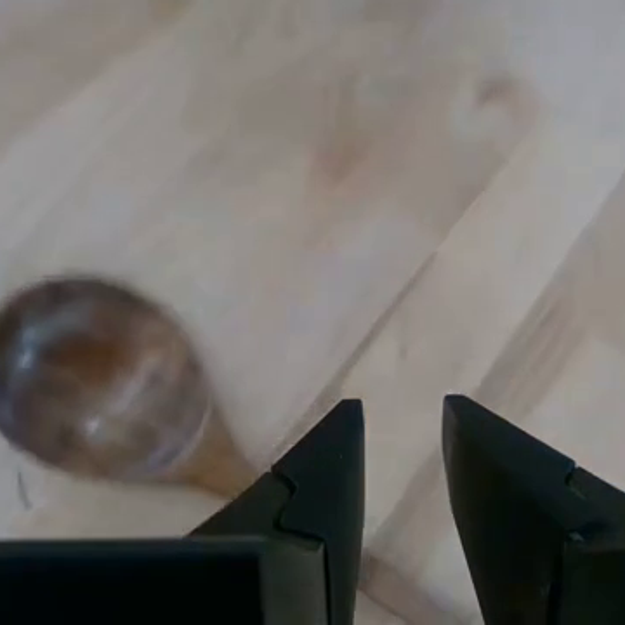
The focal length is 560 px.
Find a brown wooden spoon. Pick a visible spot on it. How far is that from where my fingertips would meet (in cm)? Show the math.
Where the fingertips would meet: pixel (399, 416), depth ≈ 11.0 cm
Brown wooden spoon: pixel (92, 388), depth ≈ 16.5 cm
Ahead = object depth − fingertip depth = 16.5 − 11.0 = 5.5 cm
Right of the fingertips ≈ -8.5 cm
Down from the fingertips ≈ 0.1 cm
Straight-line distance = √(ahead² + right² + down²) = √(5.5² + (-8.5)² + 0.1²) = 10.1 cm
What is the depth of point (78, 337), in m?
0.165
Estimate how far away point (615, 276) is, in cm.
25.1
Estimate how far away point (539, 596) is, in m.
0.065
